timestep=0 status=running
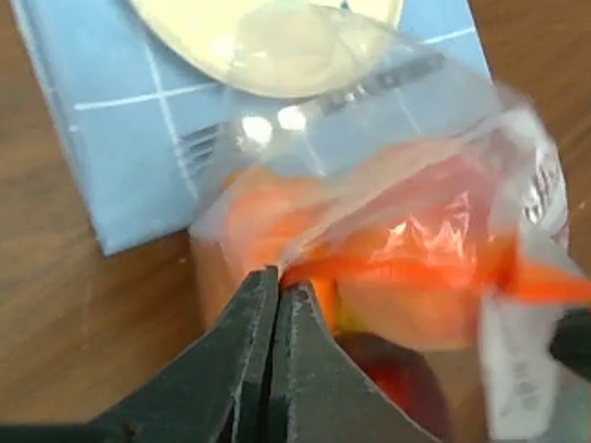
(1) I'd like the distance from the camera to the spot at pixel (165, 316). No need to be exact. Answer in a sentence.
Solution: The camera is separated from the spot at pixel (165, 316) by 15 inches.
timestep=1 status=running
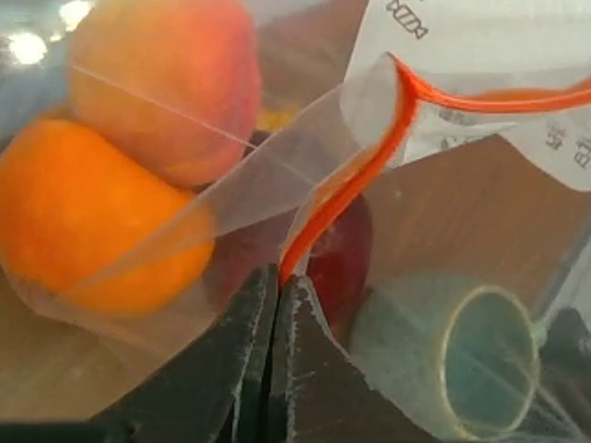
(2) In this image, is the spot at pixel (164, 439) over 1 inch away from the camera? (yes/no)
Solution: yes
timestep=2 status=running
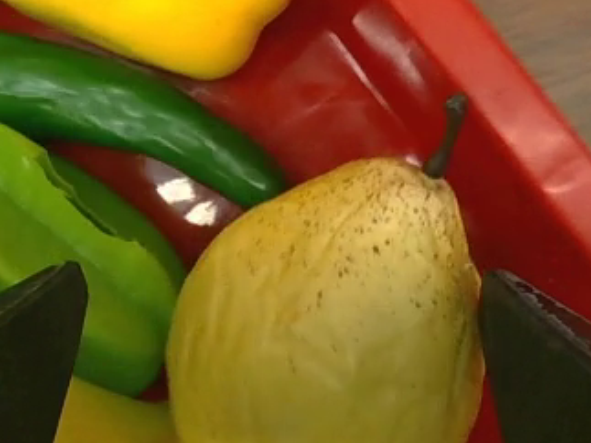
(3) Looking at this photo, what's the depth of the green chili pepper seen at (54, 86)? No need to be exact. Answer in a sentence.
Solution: Measured from the camera, the green chili pepper seen at (54, 86) is 8 inches away.
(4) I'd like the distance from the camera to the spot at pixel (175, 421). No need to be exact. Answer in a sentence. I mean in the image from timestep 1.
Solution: Seen from the camera, the spot at pixel (175, 421) lies at a depth of 3 inches.
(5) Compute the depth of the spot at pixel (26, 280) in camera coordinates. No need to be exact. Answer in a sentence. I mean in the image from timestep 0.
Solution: In camera coordinates, the spot at pixel (26, 280) has a depth of 14 inches.
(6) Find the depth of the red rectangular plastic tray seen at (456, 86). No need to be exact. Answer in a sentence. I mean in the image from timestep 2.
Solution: The red rectangular plastic tray seen at (456, 86) is at a depth of 6 inches.
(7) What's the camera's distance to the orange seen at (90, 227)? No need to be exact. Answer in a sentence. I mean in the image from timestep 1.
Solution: From the lens, the orange seen at (90, 227) is about 10 inches away.
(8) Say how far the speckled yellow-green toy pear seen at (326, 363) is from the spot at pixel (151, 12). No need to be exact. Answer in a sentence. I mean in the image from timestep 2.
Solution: Taking depth into account, the speckled yellow-green toy pear seen at (326, 363) and the spot at pixel (151, 12) are 3 inches apart.
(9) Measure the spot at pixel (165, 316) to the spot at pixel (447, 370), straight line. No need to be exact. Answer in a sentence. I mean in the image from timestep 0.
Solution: The actual distance between the spot at pixel (165, 316) and the spot at pixel (447, 370) is close to 8 inches.
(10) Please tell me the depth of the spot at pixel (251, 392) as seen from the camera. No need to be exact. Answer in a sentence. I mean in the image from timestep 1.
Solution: The depth of the spot at pixel (251, 392) is 3 inches.
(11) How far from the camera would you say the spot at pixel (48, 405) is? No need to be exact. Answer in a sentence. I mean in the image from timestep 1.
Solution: The distance from the camera to the spot at pixel (48, 405) comes out to 14 inches.
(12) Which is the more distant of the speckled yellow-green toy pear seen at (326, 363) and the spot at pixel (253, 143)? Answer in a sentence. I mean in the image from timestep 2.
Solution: Between the spot at pixel (253, 143) and the speckled yellow-green toy pear seen at (326, 363), the one that lies farther from the camera is the spot at pixel (253, 143).
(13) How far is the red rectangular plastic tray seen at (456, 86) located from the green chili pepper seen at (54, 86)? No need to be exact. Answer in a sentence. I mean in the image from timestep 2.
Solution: A straight line from the red rectangular plastic tray seen at (456, 86) to the green chili pepper seen at (54, 86) would be 4 inches long.
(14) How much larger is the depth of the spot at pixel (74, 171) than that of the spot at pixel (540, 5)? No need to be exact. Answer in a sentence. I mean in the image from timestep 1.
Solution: Behind the spot at pixel (540, 5), at a greater camera distance, sits the spot at pixel (74, 171), by 4 inches.
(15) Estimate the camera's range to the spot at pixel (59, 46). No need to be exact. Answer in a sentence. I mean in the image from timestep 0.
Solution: The spot at pixel (59, 46) lies at roughly 15 inches from the camera.
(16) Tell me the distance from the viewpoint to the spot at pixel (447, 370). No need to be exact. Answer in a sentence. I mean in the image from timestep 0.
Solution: Looking through the camera, the spot at pixel (447, 370) is about 19 inches away.
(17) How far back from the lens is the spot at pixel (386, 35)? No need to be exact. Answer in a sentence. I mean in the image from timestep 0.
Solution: The distance from the camera to the spot at pixel (386, 35) comes out to 19 inches.
